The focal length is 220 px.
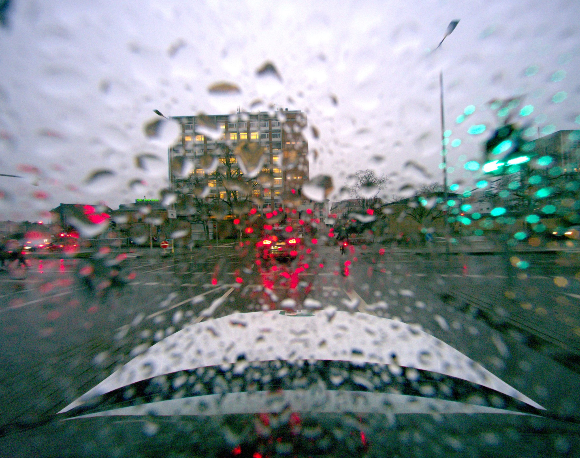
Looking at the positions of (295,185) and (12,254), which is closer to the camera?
(12,254)

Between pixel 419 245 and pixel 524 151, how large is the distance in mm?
9806

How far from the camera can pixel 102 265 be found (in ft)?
8.59

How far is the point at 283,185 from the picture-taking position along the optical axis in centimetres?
6709

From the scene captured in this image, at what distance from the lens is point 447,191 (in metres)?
12.6

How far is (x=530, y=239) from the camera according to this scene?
2301 centimetres

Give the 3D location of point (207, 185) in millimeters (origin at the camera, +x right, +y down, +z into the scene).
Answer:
(-26817, -12862, 67268)

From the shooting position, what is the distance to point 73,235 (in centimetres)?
5570

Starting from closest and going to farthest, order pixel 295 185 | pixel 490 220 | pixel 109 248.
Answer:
pixel 109 248, pixel 490 220, pixel 295 185

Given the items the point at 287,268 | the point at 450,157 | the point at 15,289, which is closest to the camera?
the point at 450,157

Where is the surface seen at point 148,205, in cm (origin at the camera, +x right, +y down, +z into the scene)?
(-1232, -184, 1842)

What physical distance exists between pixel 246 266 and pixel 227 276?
2.69 meters

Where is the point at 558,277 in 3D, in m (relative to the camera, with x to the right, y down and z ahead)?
(7.11, 1.32, 5.83)

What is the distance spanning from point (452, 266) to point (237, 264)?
1172cm

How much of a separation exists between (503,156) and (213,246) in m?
32.5

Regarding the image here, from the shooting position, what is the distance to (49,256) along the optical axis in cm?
2213

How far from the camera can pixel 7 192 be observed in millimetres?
45697

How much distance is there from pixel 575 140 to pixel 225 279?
8172 mm

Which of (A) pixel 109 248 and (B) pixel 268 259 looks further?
(B) pixel 268 259

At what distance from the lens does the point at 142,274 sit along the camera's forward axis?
16.6m

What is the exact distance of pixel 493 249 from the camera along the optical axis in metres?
12.3

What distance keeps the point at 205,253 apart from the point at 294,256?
37.1ft
